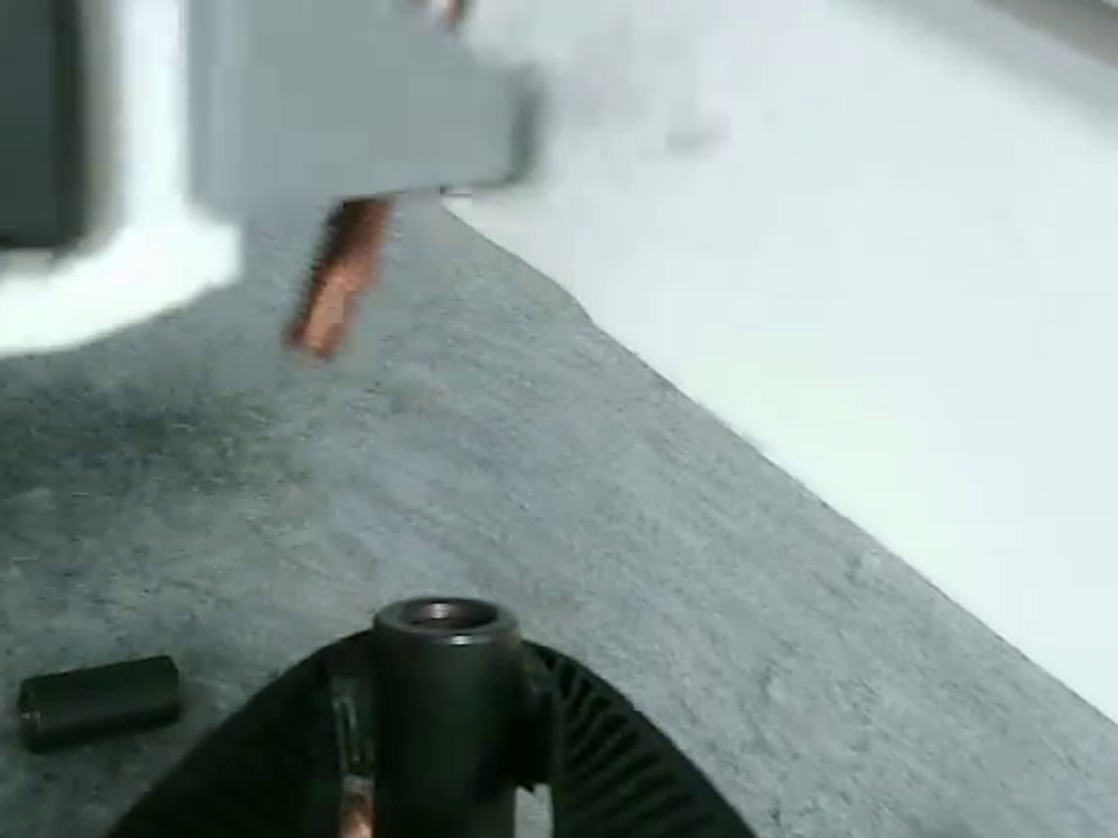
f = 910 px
Between the spare sleeve at (99, 699) and the black sleeve at (442, 750), the nearer to the camera turns out to be the black sleeve.
